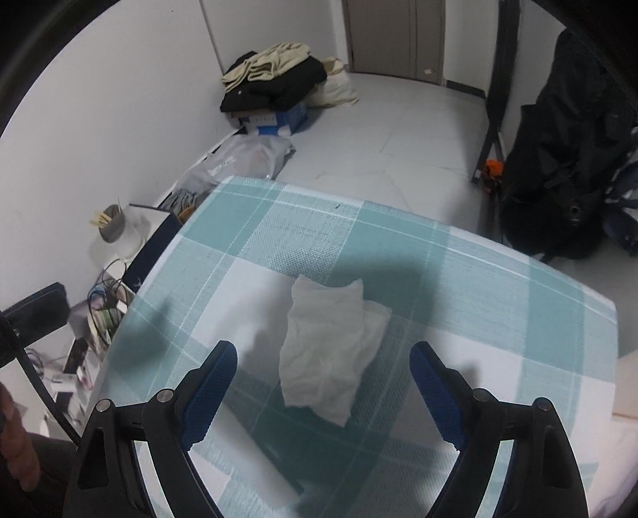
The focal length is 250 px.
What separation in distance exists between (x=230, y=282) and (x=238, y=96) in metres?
1.021

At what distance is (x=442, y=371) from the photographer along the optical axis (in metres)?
0.083

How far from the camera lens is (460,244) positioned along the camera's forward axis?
0.540ft

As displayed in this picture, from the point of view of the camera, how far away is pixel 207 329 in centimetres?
15.8

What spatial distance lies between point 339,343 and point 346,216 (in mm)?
99

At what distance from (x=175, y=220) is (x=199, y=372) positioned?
0.678 metres

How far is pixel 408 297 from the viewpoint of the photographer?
15.2 cm

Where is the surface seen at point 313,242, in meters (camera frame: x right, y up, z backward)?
(-0.009, 0.025, -0.182)

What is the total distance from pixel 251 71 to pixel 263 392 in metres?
1.112

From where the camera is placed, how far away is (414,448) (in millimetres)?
107

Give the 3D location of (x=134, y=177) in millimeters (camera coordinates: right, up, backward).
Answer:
(-744, 388, -687)

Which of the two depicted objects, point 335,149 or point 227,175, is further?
point 335,149

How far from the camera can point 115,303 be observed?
1.803 ft

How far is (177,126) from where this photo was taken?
2.481ft

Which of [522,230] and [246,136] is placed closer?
[522,230]

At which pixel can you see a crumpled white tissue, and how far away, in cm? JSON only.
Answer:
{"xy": [331, 351], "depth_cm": 14.3}

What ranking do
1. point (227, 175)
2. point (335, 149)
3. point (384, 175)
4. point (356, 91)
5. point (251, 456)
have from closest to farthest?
point (251, 456) < point (227, 175) < point (384, 175) < point (335, 149) < point (356, 91)

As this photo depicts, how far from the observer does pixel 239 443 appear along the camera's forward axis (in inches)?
4.66
